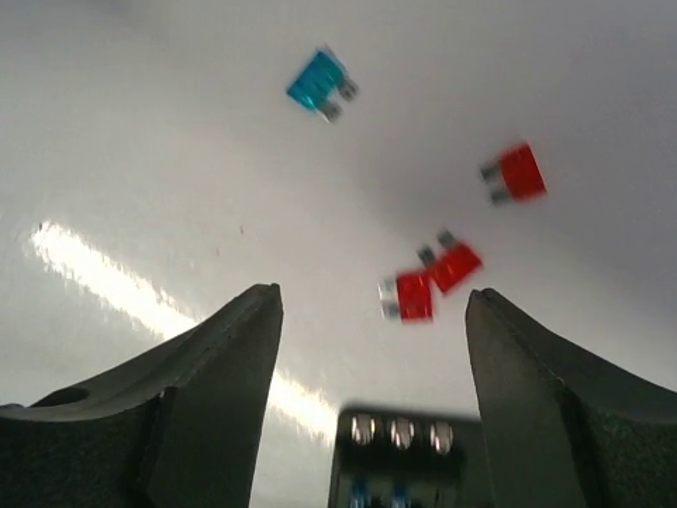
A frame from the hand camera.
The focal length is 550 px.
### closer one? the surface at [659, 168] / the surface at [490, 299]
The surface at [490, 299].

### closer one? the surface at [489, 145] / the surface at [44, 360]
The surface at [489, 145].

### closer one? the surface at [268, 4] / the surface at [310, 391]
The surface at [268, 4].

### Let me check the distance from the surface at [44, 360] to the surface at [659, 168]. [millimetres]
244 mm.

